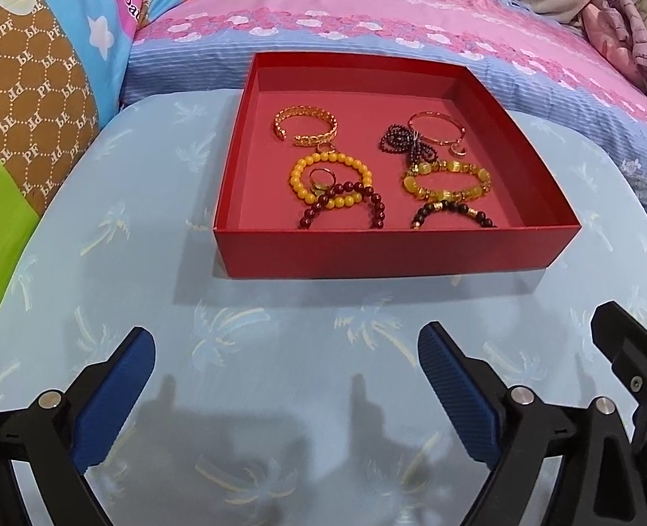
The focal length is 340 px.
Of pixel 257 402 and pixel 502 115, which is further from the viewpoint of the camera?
pixel 502 115

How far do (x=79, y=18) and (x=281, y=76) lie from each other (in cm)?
24.1

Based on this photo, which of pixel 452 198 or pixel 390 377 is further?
pixel 452 198

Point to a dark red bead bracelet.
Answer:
[332,200]

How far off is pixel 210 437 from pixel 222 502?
37 mm

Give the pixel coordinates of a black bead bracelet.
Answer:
(451, 213)

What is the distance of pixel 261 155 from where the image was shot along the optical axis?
272 millimetres

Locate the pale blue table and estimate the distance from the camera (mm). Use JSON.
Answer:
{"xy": [283, 368], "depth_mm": 179}

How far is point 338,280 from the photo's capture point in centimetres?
21.1

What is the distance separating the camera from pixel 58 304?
0.18 meters

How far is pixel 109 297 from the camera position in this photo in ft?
0.62

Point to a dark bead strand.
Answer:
(410,145)

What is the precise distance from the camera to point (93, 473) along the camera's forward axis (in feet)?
0.42

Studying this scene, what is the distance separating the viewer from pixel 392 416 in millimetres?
168

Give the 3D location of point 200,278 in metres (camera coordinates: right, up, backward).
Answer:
(-0.078, -0.011, -0.206)

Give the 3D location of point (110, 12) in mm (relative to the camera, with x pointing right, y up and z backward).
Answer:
(-258, 309, -272)

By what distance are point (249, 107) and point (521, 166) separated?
244mm

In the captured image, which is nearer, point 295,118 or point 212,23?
point 295,118

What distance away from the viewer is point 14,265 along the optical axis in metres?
0.20

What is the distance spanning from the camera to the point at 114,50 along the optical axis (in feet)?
0.98

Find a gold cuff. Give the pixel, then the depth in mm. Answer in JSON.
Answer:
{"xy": [306, 126], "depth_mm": 298}

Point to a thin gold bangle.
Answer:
[438, 128]

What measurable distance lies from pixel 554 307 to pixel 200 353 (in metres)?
0.24
